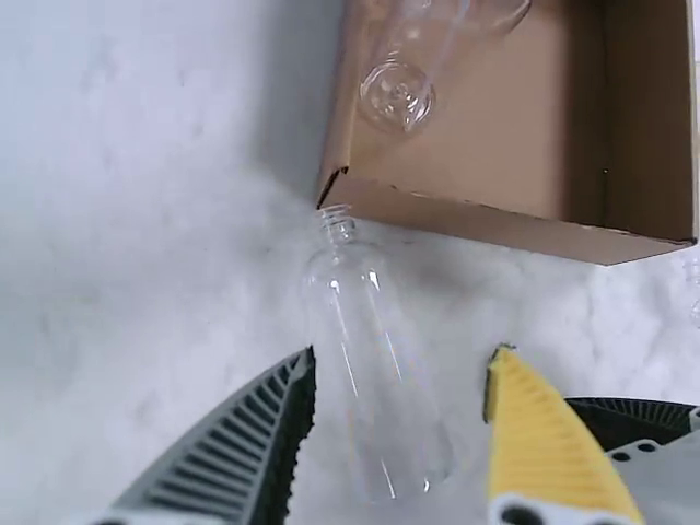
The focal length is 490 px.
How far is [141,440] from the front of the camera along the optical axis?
195 millimetres

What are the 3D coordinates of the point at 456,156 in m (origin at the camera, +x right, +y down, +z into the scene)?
(0.051, -0.052, 0.240)

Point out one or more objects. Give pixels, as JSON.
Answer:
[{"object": "clear bottle", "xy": [372, 362]}]

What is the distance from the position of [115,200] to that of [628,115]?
0.245m

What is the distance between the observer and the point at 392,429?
214 millimetres

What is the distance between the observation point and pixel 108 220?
0.672ft

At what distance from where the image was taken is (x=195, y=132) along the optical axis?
217 mm

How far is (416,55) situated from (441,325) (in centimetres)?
13.5

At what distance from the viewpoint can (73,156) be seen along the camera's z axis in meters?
0.206

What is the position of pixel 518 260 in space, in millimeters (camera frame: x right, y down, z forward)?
(80, -2, 236)

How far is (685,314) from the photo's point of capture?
24.9cm

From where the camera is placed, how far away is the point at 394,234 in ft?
0.744

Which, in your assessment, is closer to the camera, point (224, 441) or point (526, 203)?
point (224, 441)

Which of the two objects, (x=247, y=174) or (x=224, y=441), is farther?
(x=247, y=174)

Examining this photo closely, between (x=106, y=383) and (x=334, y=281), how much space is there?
100 millimetres

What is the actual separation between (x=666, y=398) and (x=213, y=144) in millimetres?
246

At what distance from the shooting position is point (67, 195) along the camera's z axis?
204 mm

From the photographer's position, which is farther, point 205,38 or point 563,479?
point 205,38
